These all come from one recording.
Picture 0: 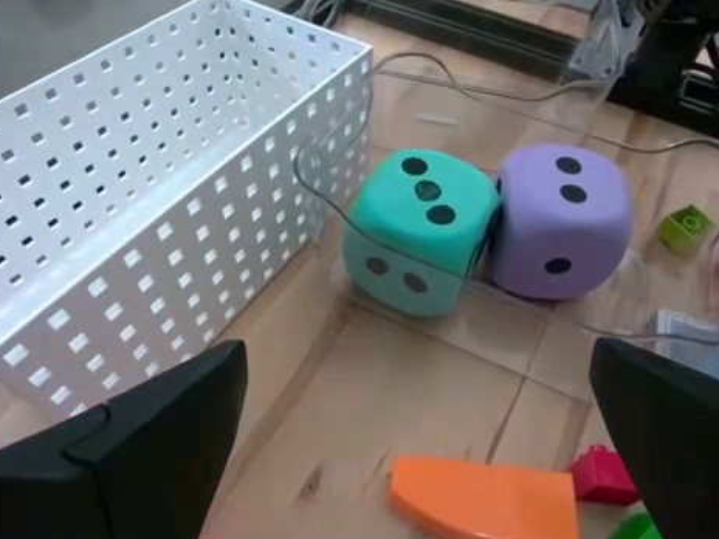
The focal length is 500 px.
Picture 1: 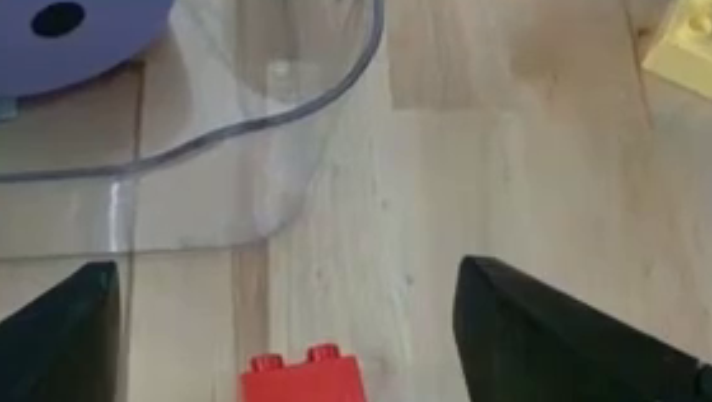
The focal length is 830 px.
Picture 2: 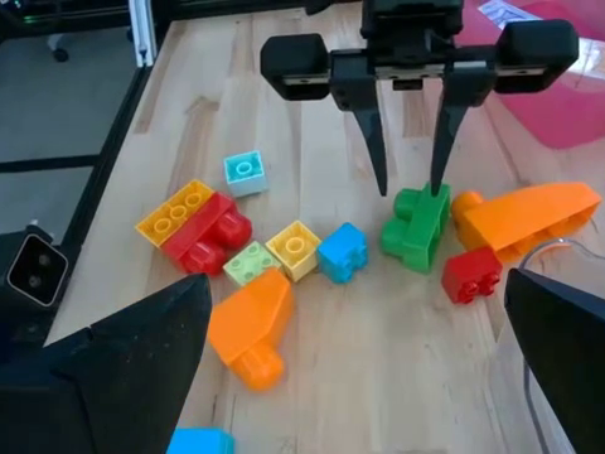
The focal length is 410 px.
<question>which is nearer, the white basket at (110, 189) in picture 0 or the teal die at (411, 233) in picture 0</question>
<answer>teal die</answer>
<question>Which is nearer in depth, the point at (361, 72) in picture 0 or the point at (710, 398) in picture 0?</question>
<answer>point at (710, 398) in picture 0</answer>
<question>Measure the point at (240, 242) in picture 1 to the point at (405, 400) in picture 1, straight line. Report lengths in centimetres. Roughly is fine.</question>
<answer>7</answer>
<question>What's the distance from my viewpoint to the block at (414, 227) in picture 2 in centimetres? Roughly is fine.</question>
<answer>29</answer>
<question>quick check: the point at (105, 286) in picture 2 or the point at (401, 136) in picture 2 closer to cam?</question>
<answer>point at (105, 286) in picture 2</answer>
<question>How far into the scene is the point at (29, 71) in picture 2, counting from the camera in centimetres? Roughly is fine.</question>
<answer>223</answer>
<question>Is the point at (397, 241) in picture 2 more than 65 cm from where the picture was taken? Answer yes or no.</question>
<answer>no</answer>
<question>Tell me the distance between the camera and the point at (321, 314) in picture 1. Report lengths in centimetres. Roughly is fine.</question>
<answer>26</answer>
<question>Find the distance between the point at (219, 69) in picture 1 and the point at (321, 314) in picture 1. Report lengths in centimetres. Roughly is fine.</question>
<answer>10</answer>
